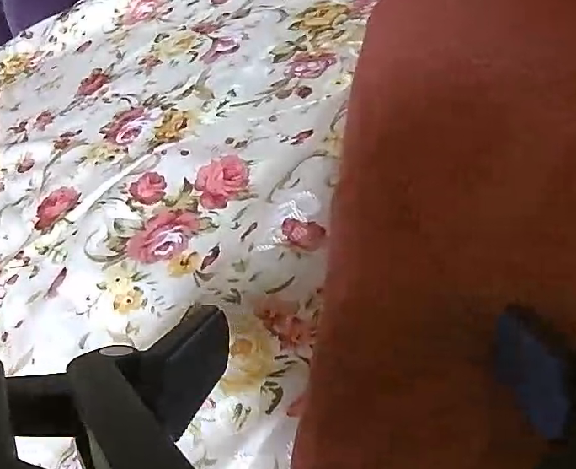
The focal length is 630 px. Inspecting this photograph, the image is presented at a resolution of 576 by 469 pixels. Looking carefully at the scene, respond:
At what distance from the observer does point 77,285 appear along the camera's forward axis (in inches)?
9.28

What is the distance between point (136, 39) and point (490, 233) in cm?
28.3

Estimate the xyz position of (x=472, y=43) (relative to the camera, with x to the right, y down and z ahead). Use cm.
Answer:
(6.4, -6.6, 20.5)

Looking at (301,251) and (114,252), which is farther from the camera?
(114,252)

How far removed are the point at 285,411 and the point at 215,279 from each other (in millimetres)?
60

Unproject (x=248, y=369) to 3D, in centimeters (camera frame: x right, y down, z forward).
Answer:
(-1.3, 4.1, 18.6)

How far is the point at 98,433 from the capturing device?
3.19 inches

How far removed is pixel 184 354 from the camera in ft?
0.41

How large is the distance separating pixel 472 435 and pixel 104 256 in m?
0.16

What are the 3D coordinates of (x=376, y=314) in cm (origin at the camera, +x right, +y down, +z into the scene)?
(2.3, 2.1, 16.3)

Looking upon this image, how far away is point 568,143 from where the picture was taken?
170 millimetres

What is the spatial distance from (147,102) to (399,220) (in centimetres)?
17.8

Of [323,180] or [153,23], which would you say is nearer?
[323,180]

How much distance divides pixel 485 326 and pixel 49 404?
0.335ft

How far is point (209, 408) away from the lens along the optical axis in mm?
181

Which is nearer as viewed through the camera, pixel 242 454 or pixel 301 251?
pixel 242 454

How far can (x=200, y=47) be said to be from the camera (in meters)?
0.33

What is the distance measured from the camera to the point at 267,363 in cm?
18.6

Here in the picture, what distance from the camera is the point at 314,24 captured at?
1.003 feet

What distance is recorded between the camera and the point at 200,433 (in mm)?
177

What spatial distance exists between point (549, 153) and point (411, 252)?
51mm

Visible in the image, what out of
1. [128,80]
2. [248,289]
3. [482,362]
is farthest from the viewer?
[128,80]

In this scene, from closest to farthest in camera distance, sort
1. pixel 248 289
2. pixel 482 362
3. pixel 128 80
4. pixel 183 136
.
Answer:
pixel 482 362, pixel 248 289, pixel 183 136, pixel 128 80
